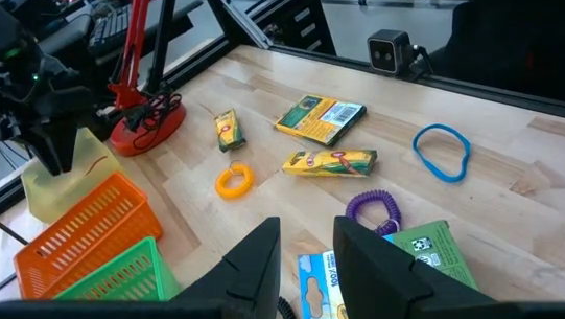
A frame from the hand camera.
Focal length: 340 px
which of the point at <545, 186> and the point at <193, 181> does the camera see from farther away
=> The point at <193, 181>.
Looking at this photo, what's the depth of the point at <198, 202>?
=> 41.9 centimeters.
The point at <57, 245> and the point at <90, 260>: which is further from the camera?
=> The point at <57, 245>.
